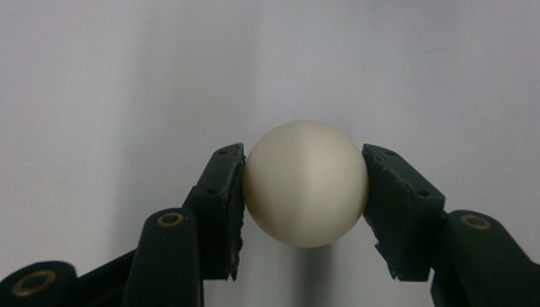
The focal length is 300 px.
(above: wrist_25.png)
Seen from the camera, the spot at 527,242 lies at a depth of 12.9 cm.
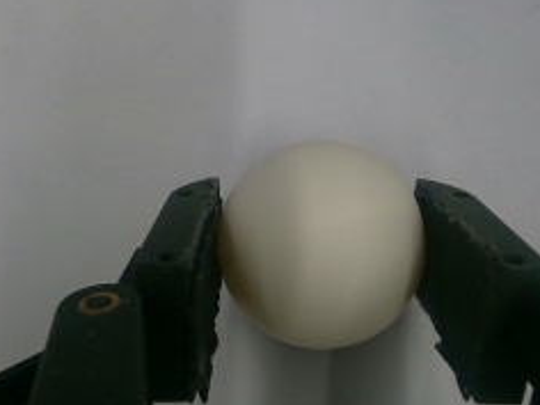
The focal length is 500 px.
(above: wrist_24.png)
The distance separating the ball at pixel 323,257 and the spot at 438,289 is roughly 2.4 cm.
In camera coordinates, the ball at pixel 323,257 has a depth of 7.4 cm.
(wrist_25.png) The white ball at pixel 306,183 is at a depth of 7.5 cm.
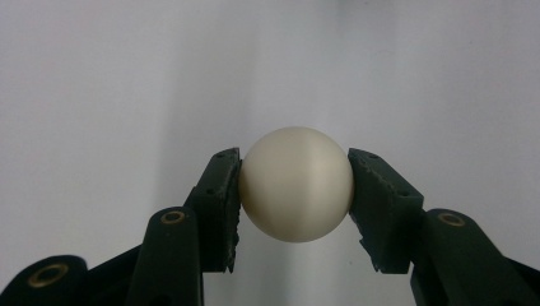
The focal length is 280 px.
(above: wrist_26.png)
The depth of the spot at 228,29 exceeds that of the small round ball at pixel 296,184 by 15.3 cm.
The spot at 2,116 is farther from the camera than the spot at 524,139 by 7.7 cm.
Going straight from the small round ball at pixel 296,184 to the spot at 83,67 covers 26.1 cm.
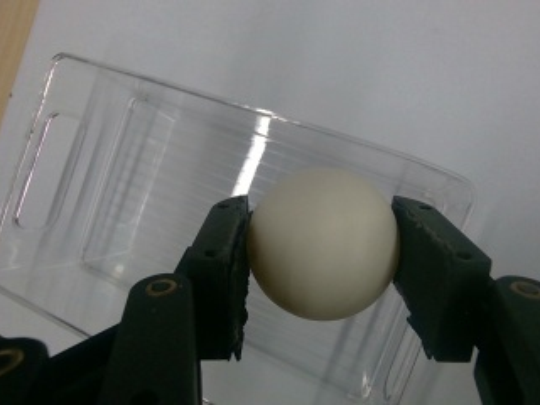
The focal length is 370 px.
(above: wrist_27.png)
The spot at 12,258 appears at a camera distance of 34.6 cm.
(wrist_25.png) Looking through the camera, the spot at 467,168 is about 13.7 cm away.
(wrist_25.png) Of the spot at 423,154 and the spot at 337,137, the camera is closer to the spot at 337,137.
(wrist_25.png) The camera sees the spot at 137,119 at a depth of 16.5 cm.
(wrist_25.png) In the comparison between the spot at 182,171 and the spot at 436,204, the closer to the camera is the spot at 436,204.
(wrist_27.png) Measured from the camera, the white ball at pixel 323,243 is 7.6 cm away.
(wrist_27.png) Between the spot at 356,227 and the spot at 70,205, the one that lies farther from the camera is the spot at 70,205.
